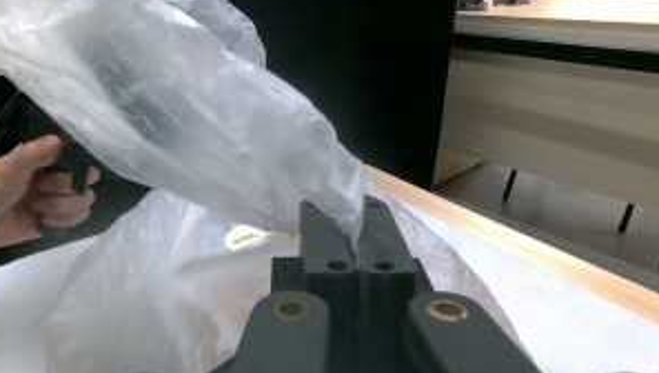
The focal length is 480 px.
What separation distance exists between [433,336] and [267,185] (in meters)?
0.06

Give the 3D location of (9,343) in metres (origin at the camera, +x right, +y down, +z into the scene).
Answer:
(-0.288, 0.141, 0.409)

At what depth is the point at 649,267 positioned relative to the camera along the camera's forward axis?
1.57 metres

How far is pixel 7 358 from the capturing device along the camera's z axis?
392 millimetres

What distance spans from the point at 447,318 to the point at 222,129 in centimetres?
7.0

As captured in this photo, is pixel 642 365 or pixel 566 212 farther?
pixel 566 212

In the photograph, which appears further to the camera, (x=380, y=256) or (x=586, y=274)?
(x=586, y=274)

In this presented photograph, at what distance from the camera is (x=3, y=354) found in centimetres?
39.6

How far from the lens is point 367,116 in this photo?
163.0 centimetres

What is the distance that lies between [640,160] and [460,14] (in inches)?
27.55

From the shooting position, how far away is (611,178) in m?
1.49

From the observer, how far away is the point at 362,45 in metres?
1.54

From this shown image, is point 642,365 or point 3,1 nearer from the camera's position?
point 3,1

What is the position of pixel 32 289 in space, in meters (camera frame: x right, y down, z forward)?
(-0.311, 0.108, 0.479)

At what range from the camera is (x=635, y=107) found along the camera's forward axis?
1.38 metres

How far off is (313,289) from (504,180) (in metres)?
2.28

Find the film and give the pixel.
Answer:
(158, 103)

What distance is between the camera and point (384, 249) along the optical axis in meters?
0.09
